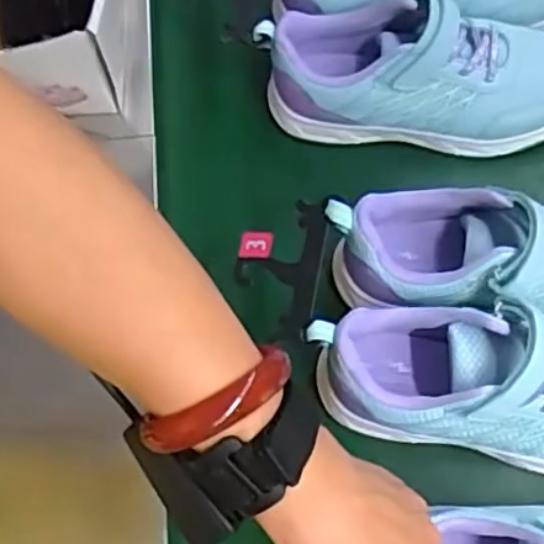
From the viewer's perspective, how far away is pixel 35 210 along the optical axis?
265mm

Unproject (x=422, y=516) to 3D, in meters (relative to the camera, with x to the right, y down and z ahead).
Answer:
(0.074, 0.120, 0.351)

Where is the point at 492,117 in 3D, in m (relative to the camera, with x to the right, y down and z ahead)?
(0.160, -0.111, 0.537)

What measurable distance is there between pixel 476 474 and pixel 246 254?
0.214 metres

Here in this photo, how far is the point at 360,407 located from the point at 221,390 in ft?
0.586

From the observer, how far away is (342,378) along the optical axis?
44.5 centimetres

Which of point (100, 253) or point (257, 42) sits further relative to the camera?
point (257, 42)

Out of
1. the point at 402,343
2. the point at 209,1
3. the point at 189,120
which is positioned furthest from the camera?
the point at 189,120

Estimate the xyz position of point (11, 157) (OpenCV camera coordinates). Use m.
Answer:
(-0.088, -0.038, 0.262)

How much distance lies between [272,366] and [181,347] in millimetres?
43

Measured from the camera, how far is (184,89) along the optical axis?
0.630 m

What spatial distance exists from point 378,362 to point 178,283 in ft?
0.762

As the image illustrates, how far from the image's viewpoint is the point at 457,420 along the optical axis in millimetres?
433

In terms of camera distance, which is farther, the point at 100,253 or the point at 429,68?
the point at 429,68

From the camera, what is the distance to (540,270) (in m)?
0.449

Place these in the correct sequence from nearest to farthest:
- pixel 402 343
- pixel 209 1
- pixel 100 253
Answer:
pixel 100 253 < pixel 402 343 < pixel 209 1

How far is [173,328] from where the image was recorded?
288 millimetres

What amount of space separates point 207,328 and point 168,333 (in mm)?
17

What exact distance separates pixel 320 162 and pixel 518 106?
0.567ft

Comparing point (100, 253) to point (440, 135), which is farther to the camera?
point (440, 135)

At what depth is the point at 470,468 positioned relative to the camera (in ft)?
1.584

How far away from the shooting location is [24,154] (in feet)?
0.868

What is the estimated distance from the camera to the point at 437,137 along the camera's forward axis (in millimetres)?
556
